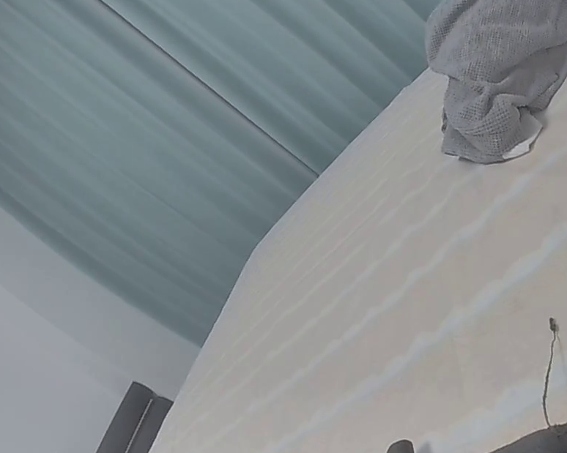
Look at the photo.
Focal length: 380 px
The distance between the lens and the spot at pixel x=347, y=222 is 0.60 m.
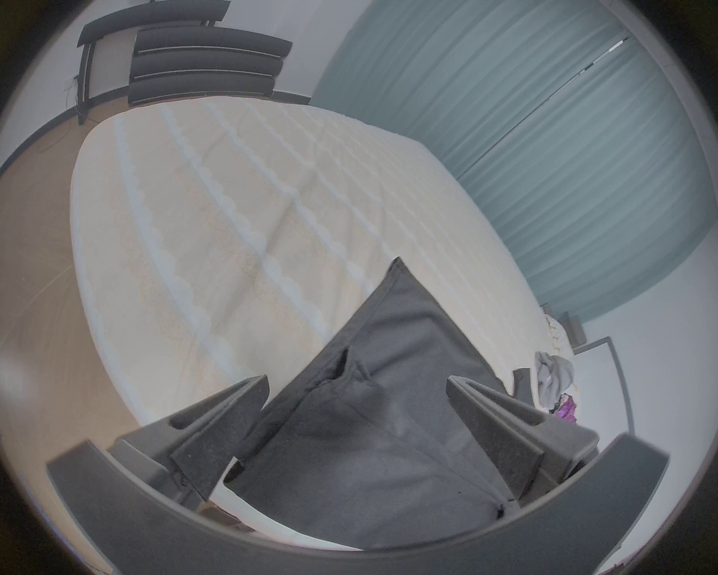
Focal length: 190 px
The distance between the lens and the spot at pixel x=473, y=446 is 0.19 m.
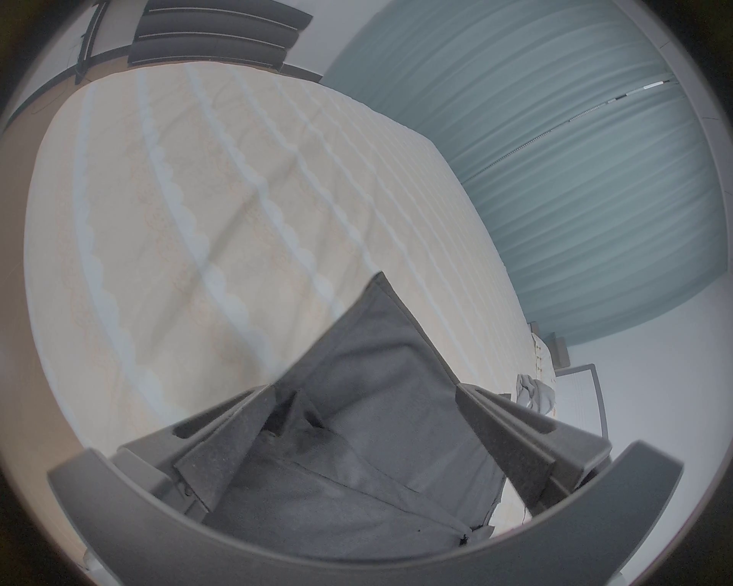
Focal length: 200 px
The distance between the lens and the spot at pixel x=355, y=449 is 0.14 m.
